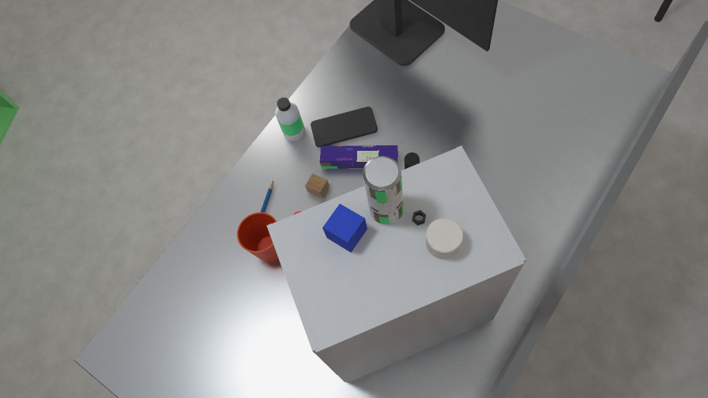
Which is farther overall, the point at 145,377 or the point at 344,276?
the point at 145,377

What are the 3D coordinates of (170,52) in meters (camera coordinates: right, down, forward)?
(-0.776, -0.619, 2.417)

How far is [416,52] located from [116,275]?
1.312m

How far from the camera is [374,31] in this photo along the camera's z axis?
1531 millimetres

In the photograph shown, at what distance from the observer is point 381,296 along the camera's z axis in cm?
84.6

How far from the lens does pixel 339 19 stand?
94.33 inches

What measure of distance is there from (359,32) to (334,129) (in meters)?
0.303

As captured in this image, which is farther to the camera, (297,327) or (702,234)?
(702,234)

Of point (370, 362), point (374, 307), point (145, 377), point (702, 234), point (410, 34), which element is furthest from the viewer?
point (702, 234)

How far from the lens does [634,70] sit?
1.411 metres

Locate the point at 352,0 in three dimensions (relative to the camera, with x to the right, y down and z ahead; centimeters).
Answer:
(-0.5, -84.4, 243.0)

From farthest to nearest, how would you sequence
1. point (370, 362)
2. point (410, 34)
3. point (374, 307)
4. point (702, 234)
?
point (702, 234), point (410, 34), point (370, 362), point (374, 307)

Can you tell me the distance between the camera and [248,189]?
138.7cm

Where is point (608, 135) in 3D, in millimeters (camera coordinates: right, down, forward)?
(600, -150, 1347)

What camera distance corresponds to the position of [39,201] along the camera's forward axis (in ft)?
7.169

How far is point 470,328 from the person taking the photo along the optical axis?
118.1 cm

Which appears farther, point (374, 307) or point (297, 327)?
point (297, 327)

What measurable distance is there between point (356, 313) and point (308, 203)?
1.811 feet

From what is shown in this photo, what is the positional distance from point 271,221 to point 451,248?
534 millimetres

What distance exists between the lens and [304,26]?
94.48 inches

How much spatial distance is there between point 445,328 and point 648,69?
2.825ft

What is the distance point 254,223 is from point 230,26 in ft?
4.754

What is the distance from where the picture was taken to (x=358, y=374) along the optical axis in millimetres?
1142
